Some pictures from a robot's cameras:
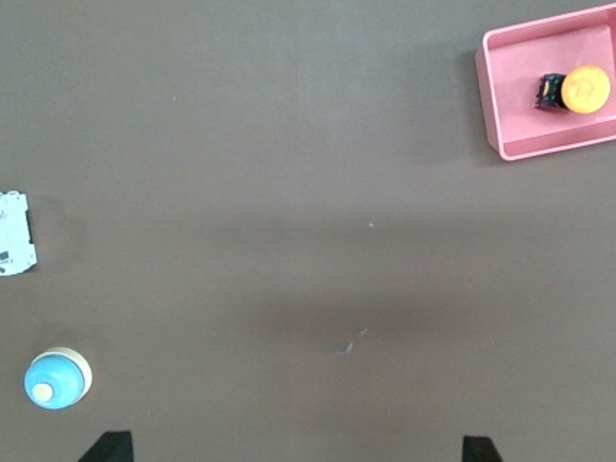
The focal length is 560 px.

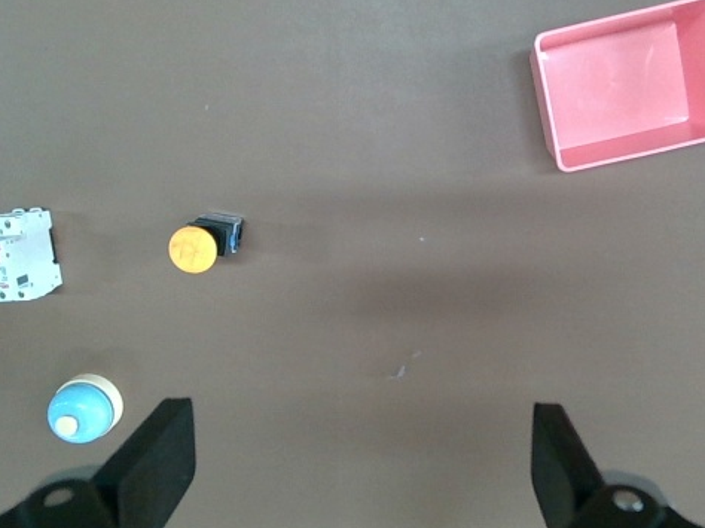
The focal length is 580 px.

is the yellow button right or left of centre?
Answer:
left
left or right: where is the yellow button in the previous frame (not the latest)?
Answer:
right
